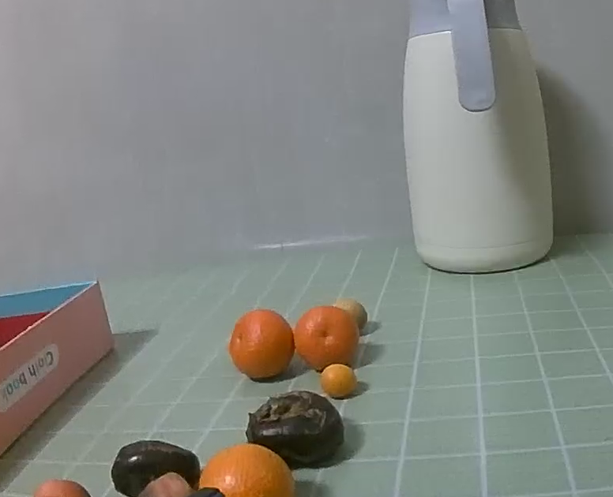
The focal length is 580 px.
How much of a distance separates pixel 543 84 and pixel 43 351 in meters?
0.530

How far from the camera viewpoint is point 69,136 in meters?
0.746

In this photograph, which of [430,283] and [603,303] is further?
[430,283]

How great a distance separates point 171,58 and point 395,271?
0.381 meters

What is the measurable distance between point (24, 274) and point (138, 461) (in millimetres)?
683

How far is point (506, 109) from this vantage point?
46.5 cm

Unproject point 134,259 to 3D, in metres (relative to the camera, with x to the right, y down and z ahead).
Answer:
(-0.228, 0.008, 0.759)

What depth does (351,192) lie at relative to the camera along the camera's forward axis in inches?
25.95

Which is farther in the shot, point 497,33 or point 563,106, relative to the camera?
point 563,106

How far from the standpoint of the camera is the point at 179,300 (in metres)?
0.588

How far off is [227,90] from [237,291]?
0.812ft

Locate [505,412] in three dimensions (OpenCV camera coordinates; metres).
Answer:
(0.101, 0.083, 0.279)

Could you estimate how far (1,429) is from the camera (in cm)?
33.9

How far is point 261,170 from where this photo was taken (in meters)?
0.682

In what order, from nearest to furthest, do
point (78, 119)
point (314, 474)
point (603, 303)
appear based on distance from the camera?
1. point (314, 474)
2. point (603, 303)
3. point (78, 119)

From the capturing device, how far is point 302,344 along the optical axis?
0.363 metres

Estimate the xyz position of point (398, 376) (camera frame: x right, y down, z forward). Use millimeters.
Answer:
(54, 76, 342)

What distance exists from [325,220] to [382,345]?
300mm

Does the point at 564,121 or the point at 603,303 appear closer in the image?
the point at 603,303

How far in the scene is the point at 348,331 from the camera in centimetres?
36.0

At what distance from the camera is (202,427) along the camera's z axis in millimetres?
328

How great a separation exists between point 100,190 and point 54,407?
41.2cm

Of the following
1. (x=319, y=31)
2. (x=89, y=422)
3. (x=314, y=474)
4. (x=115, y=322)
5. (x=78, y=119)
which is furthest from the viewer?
(x=78, y=119)
